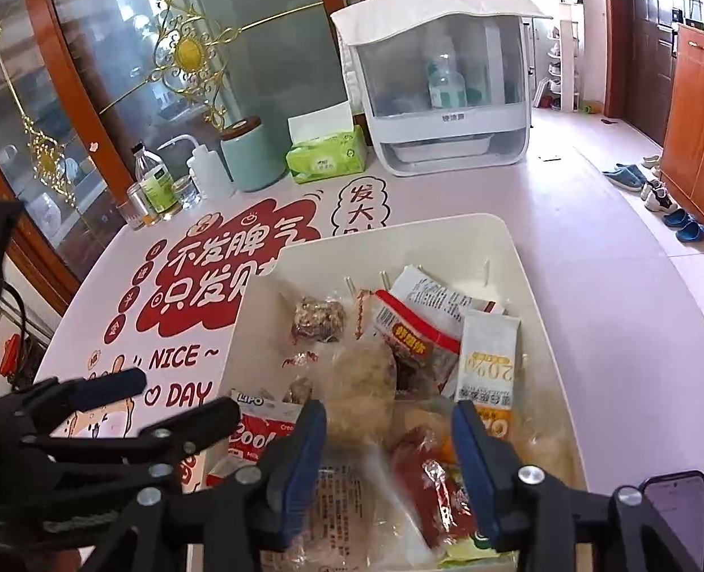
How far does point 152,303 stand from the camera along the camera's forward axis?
20.16 inches

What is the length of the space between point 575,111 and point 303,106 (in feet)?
9.353

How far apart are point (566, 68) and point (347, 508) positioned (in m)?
3.245

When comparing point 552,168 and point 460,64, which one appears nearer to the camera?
point 460,64

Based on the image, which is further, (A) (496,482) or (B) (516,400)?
(B) (516,400)

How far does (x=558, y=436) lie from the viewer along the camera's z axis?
0.515 ft

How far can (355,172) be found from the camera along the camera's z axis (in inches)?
23.55

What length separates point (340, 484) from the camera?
0.211 m

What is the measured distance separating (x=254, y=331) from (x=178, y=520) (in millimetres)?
248

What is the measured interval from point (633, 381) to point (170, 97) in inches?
36.68

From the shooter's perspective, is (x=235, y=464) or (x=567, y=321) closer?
(x=235, y=464)

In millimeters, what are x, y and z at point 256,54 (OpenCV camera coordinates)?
(-203, -470, 569)

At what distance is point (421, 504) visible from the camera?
0.582ft

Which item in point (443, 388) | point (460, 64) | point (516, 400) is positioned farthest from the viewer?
point (460, 64)

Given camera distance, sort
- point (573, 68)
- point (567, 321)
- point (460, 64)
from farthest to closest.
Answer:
1. point (573, 68)
2. point (460, 64)
3. point (567, 321)

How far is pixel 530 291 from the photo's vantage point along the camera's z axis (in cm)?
22.6

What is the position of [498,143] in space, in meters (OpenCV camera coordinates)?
(0.226, -0.234, 0.483)

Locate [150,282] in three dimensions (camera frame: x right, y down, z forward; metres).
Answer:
(-0.372, -0.014, 0.560)

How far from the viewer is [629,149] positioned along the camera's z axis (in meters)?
1.716

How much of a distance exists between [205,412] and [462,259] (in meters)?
0.276

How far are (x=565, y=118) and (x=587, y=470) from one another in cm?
295.3

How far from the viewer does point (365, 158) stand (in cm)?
61.1

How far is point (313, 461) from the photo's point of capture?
95mm
